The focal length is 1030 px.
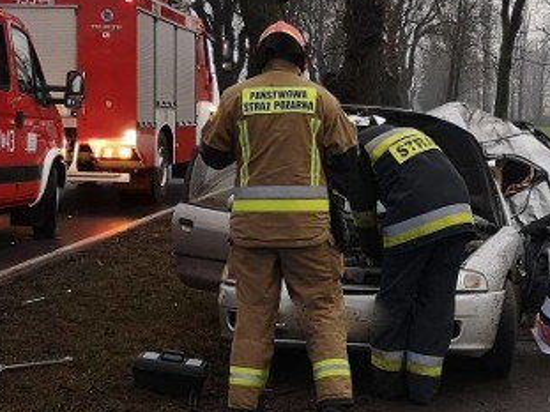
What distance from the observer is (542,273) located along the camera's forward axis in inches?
283

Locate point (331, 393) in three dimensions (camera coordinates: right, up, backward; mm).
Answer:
(261, -865, -4758)

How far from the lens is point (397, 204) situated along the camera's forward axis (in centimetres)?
542

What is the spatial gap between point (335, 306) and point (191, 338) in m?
1.88

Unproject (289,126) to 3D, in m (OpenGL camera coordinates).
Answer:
(0.07, 0.37, -4.88)

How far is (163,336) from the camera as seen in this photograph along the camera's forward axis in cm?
650

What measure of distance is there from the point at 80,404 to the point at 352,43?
9388 millimetres

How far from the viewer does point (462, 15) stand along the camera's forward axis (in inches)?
1409

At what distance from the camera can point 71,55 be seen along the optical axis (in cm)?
1446

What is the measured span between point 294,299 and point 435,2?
29745 mm

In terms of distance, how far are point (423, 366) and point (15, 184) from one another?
20.6ft

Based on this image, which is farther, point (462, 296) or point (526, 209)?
point (526, 209)

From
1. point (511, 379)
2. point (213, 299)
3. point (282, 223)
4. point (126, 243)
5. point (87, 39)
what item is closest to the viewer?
point (282, 223)

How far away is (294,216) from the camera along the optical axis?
4.81 m

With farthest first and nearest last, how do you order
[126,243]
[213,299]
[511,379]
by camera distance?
[126,243] > [213,299] > [511,379]

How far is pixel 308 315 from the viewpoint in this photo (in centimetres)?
492

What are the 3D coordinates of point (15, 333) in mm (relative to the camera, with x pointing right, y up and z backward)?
(-1598, -782, -6256)

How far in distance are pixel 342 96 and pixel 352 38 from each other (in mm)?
768

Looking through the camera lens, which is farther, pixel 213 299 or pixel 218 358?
pixel 213 299

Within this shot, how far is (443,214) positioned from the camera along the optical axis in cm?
534

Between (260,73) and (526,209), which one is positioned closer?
(260,73)

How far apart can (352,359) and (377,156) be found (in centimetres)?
142

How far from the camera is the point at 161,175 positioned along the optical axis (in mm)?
16123
